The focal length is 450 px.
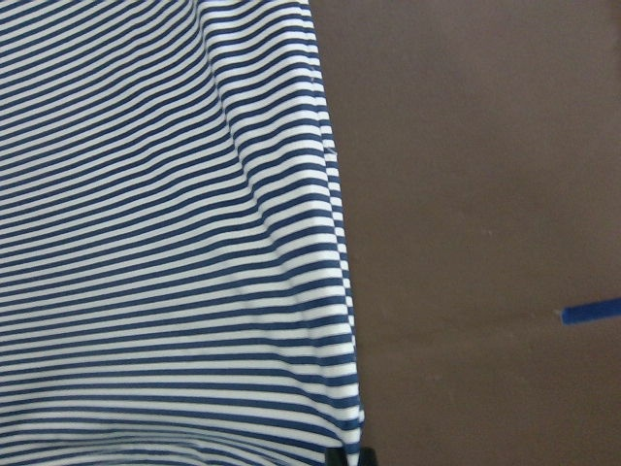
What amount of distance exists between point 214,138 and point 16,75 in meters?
0.149

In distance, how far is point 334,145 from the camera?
256mm

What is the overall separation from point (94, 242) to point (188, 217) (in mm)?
63

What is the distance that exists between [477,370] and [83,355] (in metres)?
0.227

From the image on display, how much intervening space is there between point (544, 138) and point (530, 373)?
13.1 cm

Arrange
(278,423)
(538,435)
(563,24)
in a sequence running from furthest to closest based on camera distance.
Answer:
(538,435)
(563,24)
(278,423)

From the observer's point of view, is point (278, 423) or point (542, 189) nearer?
point (278, 423)

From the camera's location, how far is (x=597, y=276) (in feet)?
0.800

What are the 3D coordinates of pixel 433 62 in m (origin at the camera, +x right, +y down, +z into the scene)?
(0.065, -0.091, 0.241)

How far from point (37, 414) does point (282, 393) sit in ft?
0.500

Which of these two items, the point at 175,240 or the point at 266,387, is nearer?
the point at 266,387

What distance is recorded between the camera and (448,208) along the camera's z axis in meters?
0.252

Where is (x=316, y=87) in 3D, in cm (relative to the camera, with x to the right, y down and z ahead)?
(0.3, -7.1, 22.2)

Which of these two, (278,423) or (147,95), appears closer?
(278,423)

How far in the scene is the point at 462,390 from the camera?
26.3 centimetres

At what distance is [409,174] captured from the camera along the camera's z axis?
0.827ft

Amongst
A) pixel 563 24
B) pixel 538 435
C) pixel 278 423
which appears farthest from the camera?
pixel 538 435

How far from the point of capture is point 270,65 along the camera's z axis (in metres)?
0.226

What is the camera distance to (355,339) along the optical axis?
10.71 inches

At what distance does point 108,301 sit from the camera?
0.258m

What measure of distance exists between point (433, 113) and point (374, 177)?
0.047 metres

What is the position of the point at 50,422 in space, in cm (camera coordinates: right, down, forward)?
(-14.6, 10.7, 24.9)

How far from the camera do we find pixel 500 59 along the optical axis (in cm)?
23.6
